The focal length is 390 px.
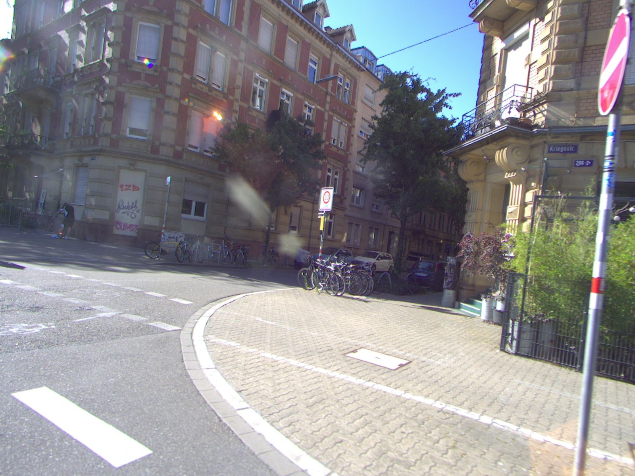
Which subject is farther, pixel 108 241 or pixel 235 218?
pixel 235 218

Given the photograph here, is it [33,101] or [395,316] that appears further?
[33,101]

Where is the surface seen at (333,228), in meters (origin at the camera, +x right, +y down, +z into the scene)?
(1.36, -0.76, 31.90)

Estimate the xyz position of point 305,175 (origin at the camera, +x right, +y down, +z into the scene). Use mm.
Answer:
(-668, -3519, 22958)

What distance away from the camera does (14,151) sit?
953 inches

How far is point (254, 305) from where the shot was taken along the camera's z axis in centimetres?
882

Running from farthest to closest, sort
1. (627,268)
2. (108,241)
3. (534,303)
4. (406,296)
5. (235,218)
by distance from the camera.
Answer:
(235,218)
(108,241)
(406,296)
(534,303)
(627,268)

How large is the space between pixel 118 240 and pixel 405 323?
16.5 metres

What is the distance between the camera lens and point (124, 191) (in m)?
20.0

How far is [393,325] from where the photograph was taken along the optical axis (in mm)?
7808

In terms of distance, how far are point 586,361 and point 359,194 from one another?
1187 inches

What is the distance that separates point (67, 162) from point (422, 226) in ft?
106

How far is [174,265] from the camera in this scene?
15746 millimetres

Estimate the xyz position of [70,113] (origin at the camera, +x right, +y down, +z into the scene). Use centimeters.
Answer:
(-1400, -679, 2313)

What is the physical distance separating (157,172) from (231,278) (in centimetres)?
909

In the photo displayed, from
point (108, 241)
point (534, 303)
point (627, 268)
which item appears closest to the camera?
point (627, 268)

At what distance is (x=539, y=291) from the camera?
20.7 feet

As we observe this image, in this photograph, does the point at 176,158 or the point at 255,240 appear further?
the point at 255,240

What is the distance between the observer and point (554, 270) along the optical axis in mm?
5999

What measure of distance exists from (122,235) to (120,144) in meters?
4.31

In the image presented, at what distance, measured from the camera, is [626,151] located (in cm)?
230

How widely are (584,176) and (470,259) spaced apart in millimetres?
2966

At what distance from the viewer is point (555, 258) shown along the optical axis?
5.85 metres
